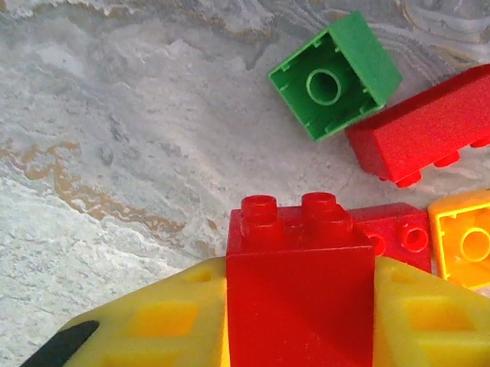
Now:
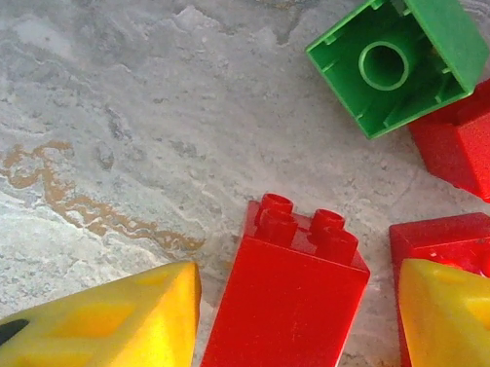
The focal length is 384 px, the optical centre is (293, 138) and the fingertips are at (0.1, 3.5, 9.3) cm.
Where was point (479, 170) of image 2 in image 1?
[390, 161]
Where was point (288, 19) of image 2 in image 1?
[255, 51]
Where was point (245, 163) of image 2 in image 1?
[219, 161]
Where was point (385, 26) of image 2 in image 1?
[324, 59]
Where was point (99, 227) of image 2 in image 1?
[99, 212]
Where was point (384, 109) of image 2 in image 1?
[326, 120]
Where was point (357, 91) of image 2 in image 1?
[305, 106]
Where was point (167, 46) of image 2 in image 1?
[160, 69]
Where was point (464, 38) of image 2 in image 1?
[380, 68]
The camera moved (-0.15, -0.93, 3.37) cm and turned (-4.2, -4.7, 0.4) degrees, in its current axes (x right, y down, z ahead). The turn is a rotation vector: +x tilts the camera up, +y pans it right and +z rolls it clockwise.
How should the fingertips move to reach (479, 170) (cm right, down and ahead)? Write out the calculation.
In image 1: (390, 161)
Lens distortion: small
Without the rotation = (390, 161) rotated by (4.2, 4.7, -0.4) degrees = (424, 132)
Shift in x = 424 - 479 = -55 px
Pixels from centre = 424 - 293 = 131 px
Depth = (focal length × move right - pixels from centre × move ahead) / shift = (384 × (-0.15) - 131 × 3.37) / (-55) = (-57.6 - 441.47) / (-55) = -499.07 / (-55) = 9.1 cm
Right of the camera = (x - centre x) × depth / focal length = (479 - 293) × 9.1 / 384 = 4.4 cm
Down from the camera = (y - centre y) × depth / focal length = (170 - 138) × 9.1 / 384 = 0.8 cm
From the fingertips = (right, down, depth) - fingertips = (4.4, 0.8, 9.1) - (0.1, 3.5, 9.3) = (4.3, -2.7, -0.2) cm
If I closed now, would that point be between the fingertips? no
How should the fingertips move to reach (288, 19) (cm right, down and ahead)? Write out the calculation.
In image 1: (255, 51)
Lens distortion: small
Without the rotation = (255, 51) rotated by (4.2, 4.7, -0.4) degrees = (285, 22)
Shift in x = 285 - 288 = -3 px, too small to triangulate
Depth by eye ≈ 11.3 cm
Right of the camera = (x - centre x) × depth / focal length = (288 - 293) × 11.3 / 384 = -0.1 cm
Down from the camera = (y - centre y) × depth / focal length = (19 - 138) × 11.3 / 384 = -3.5 cm
From the fingertips = (right, down, depth) - fingertips = (-0.1, -3.5, 11.3) - (0.1, 3.5, 9.3) = (-0.2, -7.0, 2.0) cm
If I closed now, would that point be between the fingertips? no
